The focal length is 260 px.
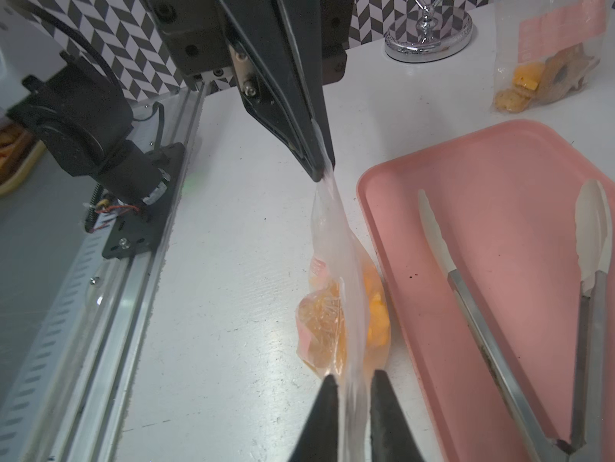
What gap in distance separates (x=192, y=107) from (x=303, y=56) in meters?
0.486

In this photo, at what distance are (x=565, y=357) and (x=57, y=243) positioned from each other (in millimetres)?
559

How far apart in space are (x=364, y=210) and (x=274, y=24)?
19.7cm

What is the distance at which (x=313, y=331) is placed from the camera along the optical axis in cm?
17.8

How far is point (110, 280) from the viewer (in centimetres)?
31.8

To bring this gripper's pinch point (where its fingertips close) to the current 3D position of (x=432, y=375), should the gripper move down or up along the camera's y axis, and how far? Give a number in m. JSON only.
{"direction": "down", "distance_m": 0.046}

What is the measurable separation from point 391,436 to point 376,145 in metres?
0.331

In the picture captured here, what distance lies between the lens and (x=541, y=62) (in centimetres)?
28.3

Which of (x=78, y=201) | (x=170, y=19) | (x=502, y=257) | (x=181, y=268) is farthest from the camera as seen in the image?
(x=78, y=201)

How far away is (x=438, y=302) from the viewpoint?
8.18 inches

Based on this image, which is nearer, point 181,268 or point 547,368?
point 547,368

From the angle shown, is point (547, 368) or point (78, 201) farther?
point (78, 201)

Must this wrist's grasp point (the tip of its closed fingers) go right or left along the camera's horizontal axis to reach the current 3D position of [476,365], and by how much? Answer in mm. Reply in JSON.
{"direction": "right", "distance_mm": 110}

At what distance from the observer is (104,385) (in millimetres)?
247

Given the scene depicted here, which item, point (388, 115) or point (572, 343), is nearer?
point (572, 343)

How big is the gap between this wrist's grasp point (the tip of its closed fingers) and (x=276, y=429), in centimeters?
13.4

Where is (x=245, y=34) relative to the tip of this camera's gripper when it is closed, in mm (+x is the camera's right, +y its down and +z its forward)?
(-38, -125, 14)

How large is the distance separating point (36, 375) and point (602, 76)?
73.8cm

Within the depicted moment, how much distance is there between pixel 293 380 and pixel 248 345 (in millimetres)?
51

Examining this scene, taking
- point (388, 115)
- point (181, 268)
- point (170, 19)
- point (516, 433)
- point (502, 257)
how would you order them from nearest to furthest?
point (170, 19) < point (516, 433) < point (502, 257) < point (181, 268) < point (388, 115)

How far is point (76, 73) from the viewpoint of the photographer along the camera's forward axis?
0.288 meters

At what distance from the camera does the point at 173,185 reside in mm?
388

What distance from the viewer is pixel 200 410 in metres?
0.213

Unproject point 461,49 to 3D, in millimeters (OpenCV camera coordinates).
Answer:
(271, -297, 436)

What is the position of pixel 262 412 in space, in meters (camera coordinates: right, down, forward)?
(-0.034, 0.131, 0.200)

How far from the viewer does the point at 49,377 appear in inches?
10.44

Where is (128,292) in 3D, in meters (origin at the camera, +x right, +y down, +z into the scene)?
(-0.194, 0.063, 0.302)
